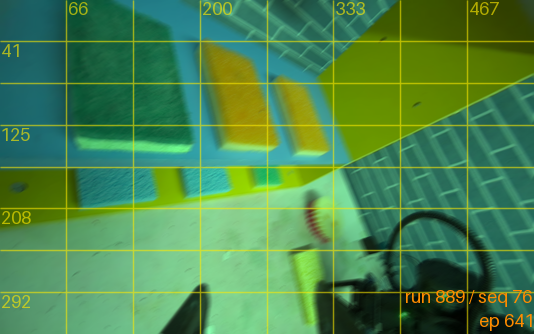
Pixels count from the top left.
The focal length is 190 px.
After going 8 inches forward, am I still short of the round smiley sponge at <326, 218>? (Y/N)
Y.

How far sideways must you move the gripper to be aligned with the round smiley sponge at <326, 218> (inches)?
6.7 inches to the right.

